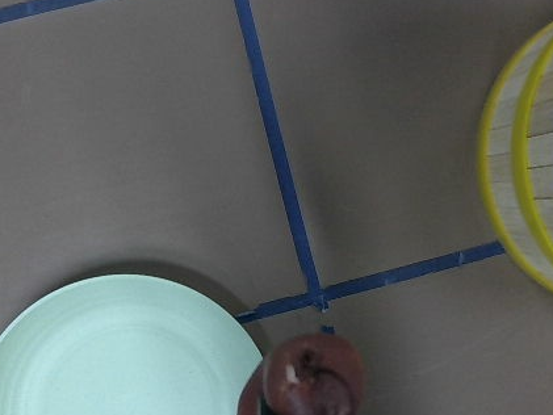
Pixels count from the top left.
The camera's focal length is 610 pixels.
Point x=313, y=21 is at a depth of 16.8 in.
Along the camera's viewing axis, point x=168, y=234 is 16.5 in out.
The 3D distance between point x=174, y=371 and point x=523, y=307 comes to 10.0 in.
The depth of point x=519, y=313 is 17.4 in.
The estimated depth of point x=174, y=371 from the camera is 16.5 in.
The direct distance between point x=313, y=21 and point x=168, y=234 works out to 7.0 in.
The camera depth at point x=523, y=307 is 17.5 in.
